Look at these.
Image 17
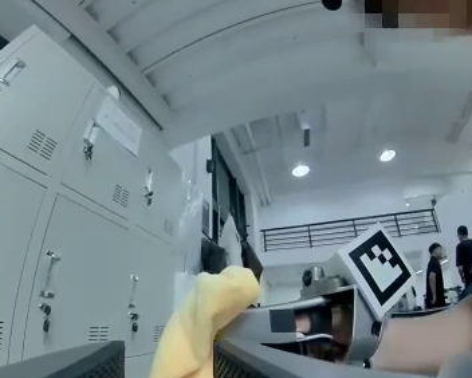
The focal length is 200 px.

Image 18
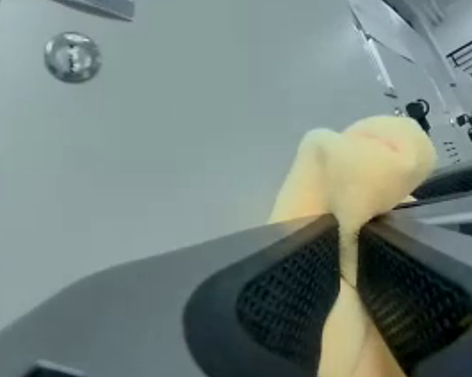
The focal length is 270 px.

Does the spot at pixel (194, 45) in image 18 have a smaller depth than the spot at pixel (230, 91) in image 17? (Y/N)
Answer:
Y
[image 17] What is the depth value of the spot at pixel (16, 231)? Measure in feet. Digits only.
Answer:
0.8
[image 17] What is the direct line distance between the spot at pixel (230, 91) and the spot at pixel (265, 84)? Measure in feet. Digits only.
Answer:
1.0
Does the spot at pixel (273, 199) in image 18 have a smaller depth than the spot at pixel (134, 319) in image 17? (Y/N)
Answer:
Y
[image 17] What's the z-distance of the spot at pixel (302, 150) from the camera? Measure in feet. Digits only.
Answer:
18.8
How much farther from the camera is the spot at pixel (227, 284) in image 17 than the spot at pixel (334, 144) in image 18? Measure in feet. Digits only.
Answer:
0.2
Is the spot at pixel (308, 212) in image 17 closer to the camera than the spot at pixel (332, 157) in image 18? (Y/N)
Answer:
N
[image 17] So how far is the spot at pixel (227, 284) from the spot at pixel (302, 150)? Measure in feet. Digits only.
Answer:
19.5
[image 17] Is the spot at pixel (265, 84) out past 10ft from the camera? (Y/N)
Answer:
N
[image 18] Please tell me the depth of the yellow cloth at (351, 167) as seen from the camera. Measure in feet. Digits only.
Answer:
0.3
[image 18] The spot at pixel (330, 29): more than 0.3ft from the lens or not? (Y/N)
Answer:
Y
